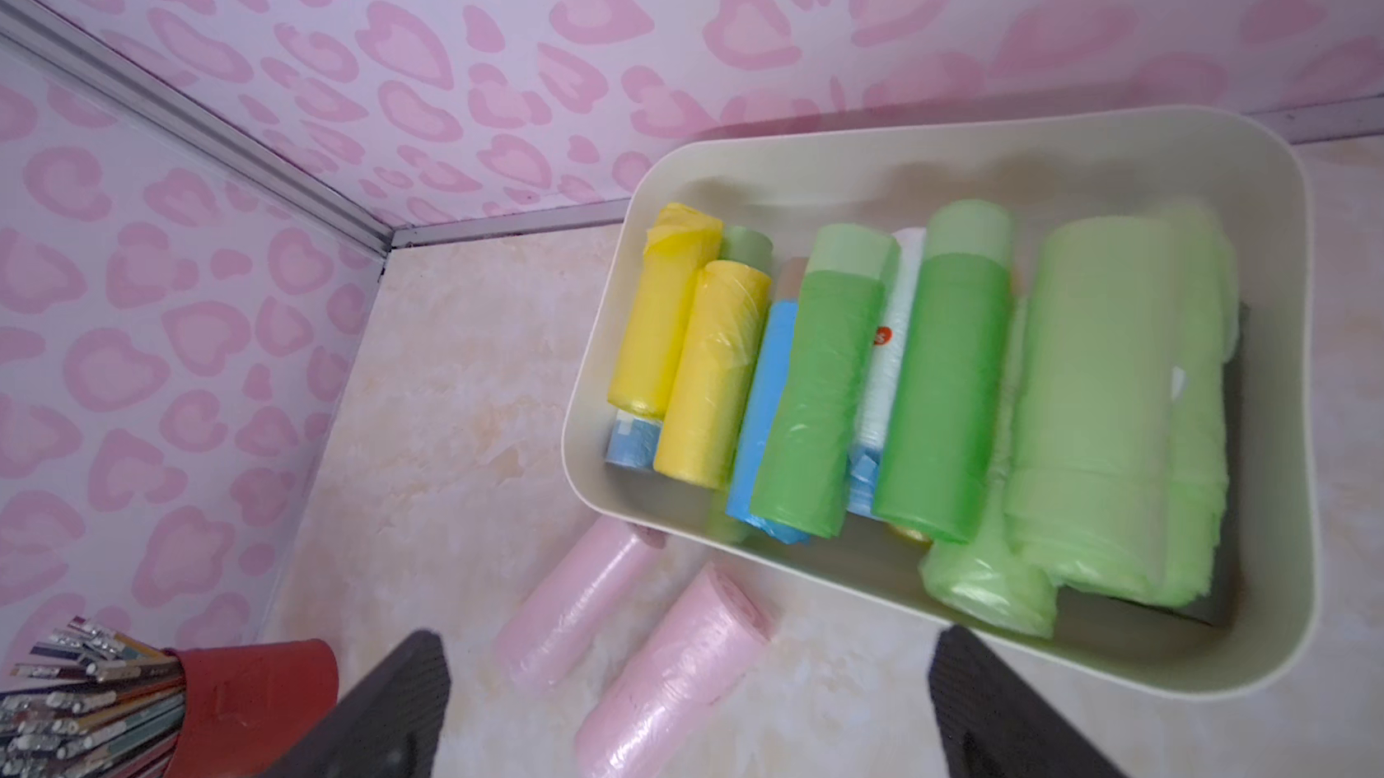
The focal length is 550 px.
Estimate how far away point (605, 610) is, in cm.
36.9
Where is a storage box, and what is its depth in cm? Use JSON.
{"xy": [1061, 170], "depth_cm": 32.4}
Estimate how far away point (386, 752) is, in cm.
7.9
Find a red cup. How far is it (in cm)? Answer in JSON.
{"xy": [259, 691], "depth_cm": 43.1}
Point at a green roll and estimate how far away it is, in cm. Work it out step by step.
Location: (946, 400)
Edges: (924, 532), (978, 201)
Size in pixels = √((978 - 924)² + (532 - 201)²) = 335 px
Physical size ≈ 14.8 cm
Distance = focal length · physical size / size in pixels = 550 · 14.8 / 335 = 24.3 cm
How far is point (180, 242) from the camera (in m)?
0.555
